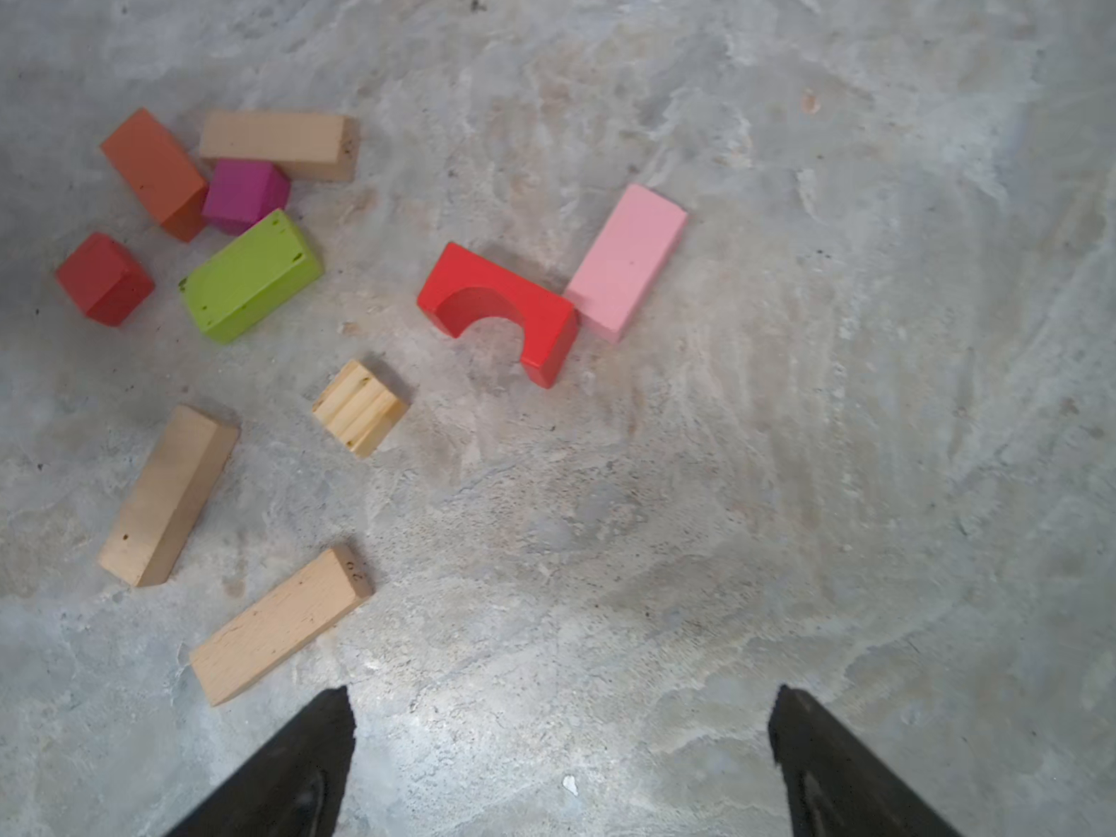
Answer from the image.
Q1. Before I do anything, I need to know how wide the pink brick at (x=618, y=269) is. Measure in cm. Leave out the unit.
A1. 3.1

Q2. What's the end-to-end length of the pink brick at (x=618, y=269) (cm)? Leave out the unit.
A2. 6.4

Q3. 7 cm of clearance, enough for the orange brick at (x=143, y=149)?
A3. Yes

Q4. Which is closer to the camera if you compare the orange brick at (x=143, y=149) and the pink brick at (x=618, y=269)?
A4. pink brick

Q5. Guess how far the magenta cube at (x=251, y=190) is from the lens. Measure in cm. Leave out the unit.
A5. 23.1

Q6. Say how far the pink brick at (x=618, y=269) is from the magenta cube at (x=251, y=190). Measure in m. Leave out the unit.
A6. 0.183

